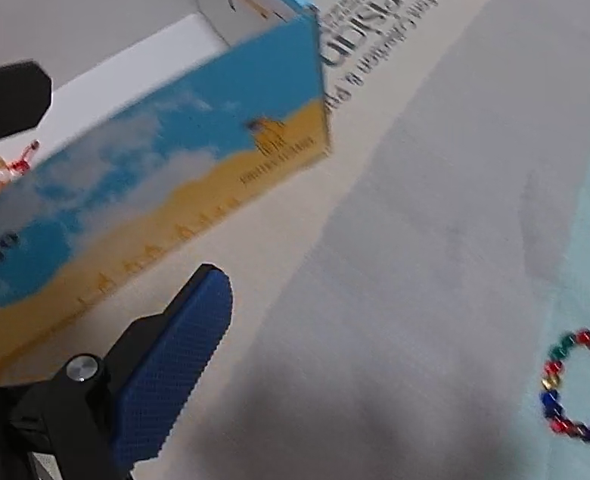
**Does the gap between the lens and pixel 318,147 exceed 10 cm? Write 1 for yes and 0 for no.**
1

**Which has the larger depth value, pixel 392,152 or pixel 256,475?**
Pixel 392,152

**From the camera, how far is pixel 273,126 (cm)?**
26.6 cm

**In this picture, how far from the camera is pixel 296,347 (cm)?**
26.3 cm

